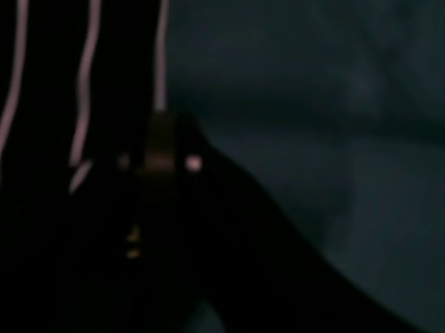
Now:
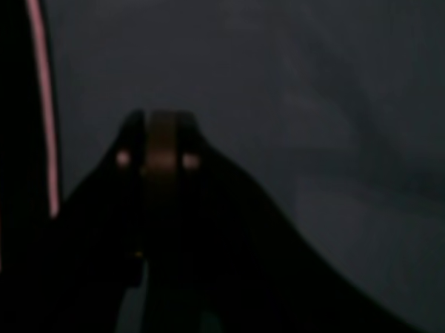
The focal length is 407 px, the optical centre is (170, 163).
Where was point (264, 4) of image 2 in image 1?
out of view
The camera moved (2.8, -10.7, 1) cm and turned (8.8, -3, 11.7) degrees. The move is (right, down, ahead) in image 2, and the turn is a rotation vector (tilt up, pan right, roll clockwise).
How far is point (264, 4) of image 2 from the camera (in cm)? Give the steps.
Match in image 1: out of view, so can't triangulate
Depth by eye ≈ 12.7 cm
